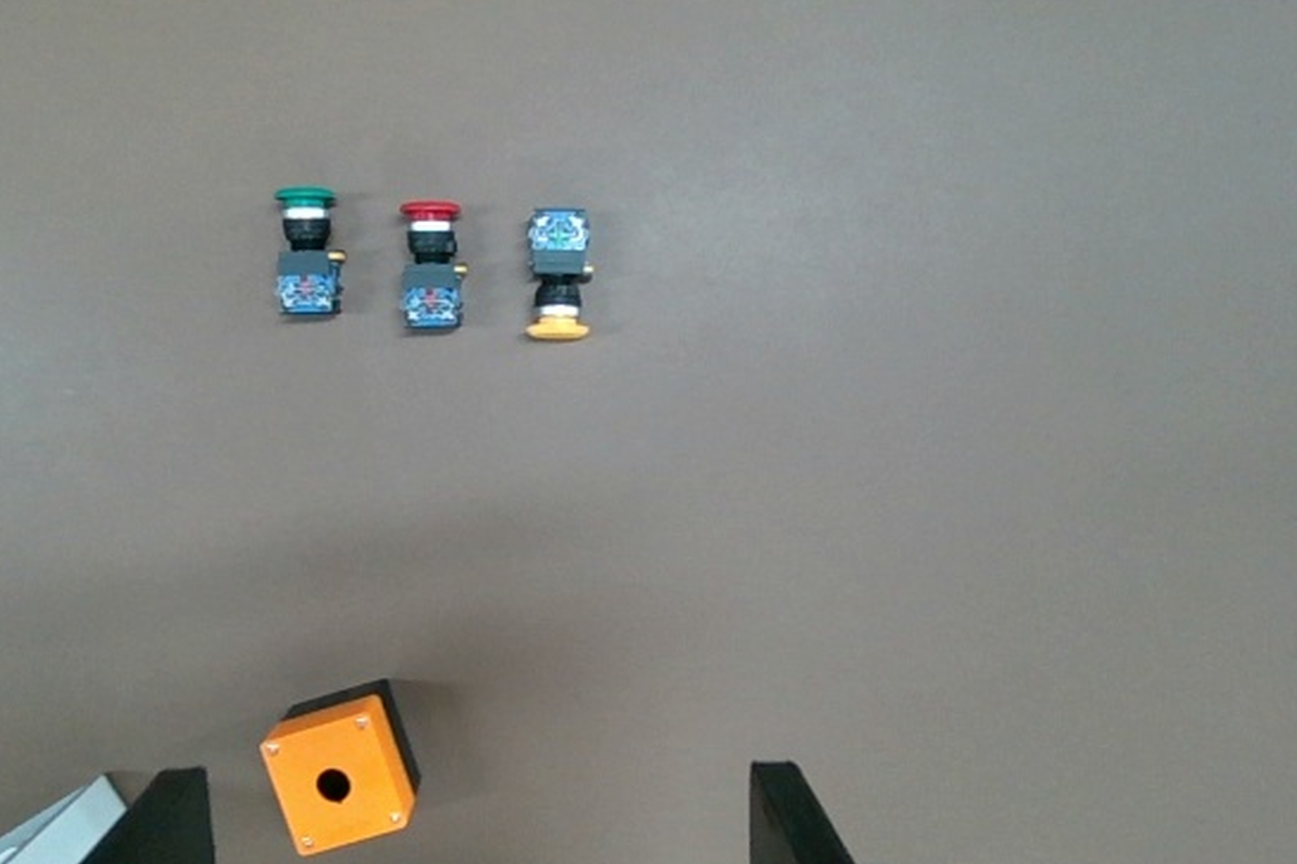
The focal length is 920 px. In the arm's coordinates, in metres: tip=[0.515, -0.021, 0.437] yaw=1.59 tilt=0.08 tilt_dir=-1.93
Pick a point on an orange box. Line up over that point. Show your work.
Orange box: at (341, 769)
Where the gripper would land: (567, 477)
Gap right in the picture ≈ -0.139 m
Gap up in the picture ≈ -0.175 m
Picture right, in the arm's axes = (cos(yaw), sin(yaw)) = (cos(1.59), sin(1.59)) = (-0.019, 1.000)
Picture up, in the arm's axes = (-sin(yaw), cos(yaw)) = (-1.000, -0.019)
Move = gap right × picture right + gap up × picture up = -0.139 × (-0.019, 1.000) + (-0.175) × (-1.000, -0.019) = (0.178, -0.136) m
Goal = tip + move = (0.515, -0.021) + (0.178, -0.136) = (0.693, -0.157) m
Distance to move = √(0.178² + (-0.136)²) = 0.224 m
Already lined up (within 0.02 m)? 0.224 ≥ 0.02, so no
